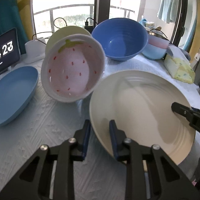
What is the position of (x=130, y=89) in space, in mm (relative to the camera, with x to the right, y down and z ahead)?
(61, -20, 181)

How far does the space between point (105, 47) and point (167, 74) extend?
0.23 metres

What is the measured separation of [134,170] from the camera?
1.82 inches

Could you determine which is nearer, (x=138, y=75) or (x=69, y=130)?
(x=69, y=130)

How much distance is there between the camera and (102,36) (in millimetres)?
257

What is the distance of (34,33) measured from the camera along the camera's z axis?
260mm

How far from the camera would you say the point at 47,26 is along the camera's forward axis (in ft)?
3.83

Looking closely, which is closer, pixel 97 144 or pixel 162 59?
pixel 97 144

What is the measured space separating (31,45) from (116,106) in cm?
37.8

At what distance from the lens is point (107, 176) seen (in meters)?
0.09

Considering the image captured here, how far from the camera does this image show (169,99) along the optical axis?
0.16 meters

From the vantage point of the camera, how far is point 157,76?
0.598 ft

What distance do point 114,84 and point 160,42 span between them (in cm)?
24.3

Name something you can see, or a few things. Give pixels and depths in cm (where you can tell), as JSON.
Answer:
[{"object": "big blue bowl", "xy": [119, 38], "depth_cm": 28.1}, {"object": "white-covered desk", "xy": [50, 123], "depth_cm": 13.8}, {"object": "tilted strawberry bowl", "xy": [72, 72], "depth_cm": 14.4}, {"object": "light-blue plate", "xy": [10, 95]}, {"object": "cream plate", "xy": [143, 111], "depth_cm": 15.4}]

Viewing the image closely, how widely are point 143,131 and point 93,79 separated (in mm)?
111

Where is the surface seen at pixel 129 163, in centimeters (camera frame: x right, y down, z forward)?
(2.2, 4.8, 5.8)

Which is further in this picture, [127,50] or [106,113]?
[127,50]

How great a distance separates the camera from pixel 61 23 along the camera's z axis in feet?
3.97
